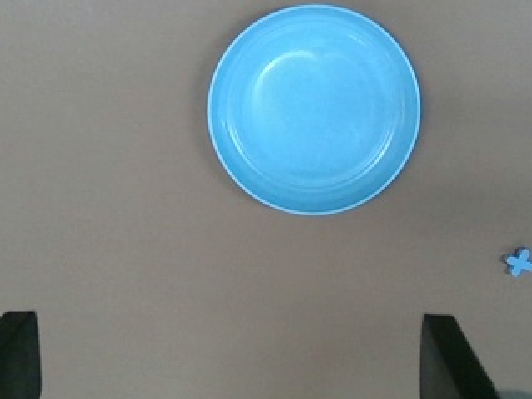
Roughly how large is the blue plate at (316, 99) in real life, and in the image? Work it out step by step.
Real span ≈ 20.0 cm
Edge pixels: (207, 110), (419, 110)
Apparent span = 419 − 207 = 212 px
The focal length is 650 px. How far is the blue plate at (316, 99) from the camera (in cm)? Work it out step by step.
Depth = focal length × real span / apparent span = 650 × 20.0 / 212 = 61.3 cm
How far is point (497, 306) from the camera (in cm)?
66.2
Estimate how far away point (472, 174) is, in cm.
64.4
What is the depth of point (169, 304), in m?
0.66
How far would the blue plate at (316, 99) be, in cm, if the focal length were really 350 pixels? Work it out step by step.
Depth = focal length × real span / apparent span = 350 × 20.0 / 212 = 33.0 cm
